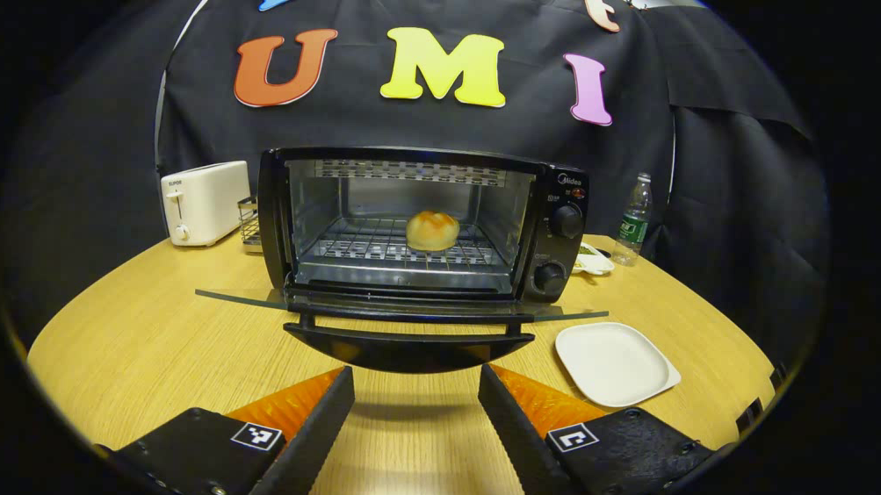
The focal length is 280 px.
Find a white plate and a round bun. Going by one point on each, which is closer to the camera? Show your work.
White plate: at (615, 362), depth ~ 21.5 cm
Round bun: at (432, 231), depth ~ 33.8 cm
Comparison: 21.5 < 33.8
Answer: white plate
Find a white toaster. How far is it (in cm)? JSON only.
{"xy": [205, 202], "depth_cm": 37.9}
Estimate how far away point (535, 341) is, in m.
0.260
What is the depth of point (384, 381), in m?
0.206
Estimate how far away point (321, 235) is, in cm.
37.4
